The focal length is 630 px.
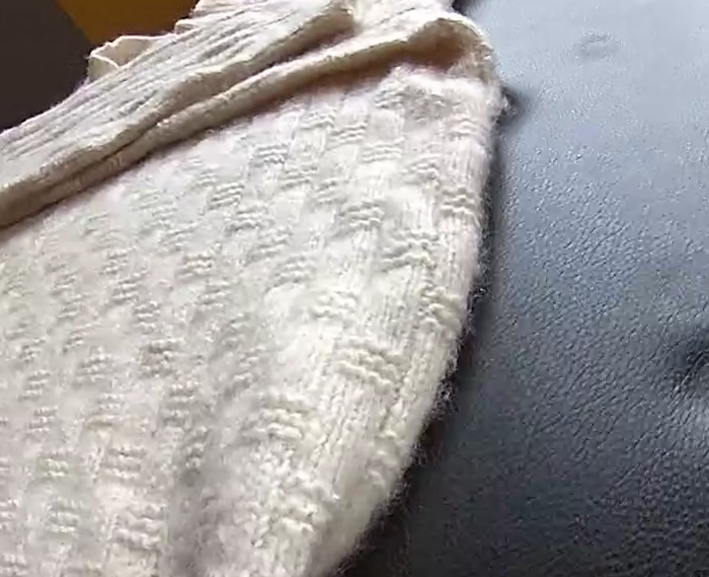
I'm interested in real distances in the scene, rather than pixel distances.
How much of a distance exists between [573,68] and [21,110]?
3.620 feet

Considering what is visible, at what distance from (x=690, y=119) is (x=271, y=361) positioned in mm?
161

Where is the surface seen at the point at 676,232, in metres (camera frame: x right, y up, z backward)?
(0.090, 0.021, -0.159)

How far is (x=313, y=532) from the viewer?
11.7 cm

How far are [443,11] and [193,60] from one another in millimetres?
162

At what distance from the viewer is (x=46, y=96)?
1.032m

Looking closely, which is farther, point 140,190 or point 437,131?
point 140,190

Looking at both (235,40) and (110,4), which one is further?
(110,4)

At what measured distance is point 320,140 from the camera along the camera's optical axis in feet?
0.820

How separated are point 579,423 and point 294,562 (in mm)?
72

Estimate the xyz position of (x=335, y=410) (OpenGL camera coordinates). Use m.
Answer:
(-0.004, -0.027, -0.140)

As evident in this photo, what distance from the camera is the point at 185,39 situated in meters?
0.392

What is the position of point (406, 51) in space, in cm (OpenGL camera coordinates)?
(2.7, 10.6, -26.4)

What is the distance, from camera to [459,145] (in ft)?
0.668

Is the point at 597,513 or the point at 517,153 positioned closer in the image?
the point at 597,513

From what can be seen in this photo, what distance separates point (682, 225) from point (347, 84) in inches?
6.53

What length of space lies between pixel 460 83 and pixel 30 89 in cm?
104.9

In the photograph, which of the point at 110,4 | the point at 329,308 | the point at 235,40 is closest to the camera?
the point at 329,308

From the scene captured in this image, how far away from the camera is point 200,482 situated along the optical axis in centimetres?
14.4

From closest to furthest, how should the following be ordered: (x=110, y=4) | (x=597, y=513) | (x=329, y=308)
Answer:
1. (x=597, y=513)
2. (x=329, y=308)
3. (x=110, y=4)

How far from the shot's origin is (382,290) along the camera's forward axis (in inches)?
6.58

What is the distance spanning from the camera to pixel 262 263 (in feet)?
0.669

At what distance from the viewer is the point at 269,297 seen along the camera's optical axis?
0.187 m
